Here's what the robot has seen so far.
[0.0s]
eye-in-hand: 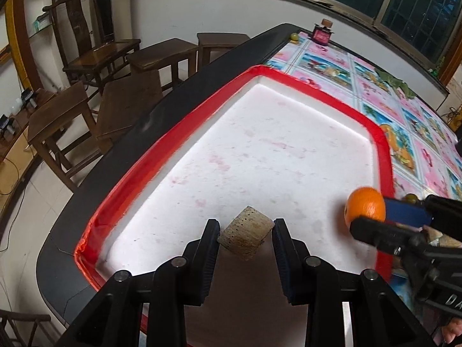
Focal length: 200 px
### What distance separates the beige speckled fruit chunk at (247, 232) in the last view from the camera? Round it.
around 10 centimeters

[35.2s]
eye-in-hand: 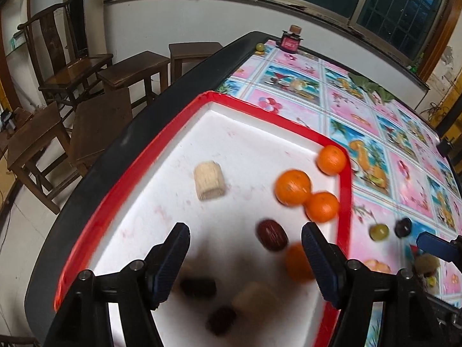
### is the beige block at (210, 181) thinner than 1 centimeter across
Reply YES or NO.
NO

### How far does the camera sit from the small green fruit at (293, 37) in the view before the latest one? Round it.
around 44 centimeters

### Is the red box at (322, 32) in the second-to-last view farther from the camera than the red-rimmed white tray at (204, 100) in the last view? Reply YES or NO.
YES

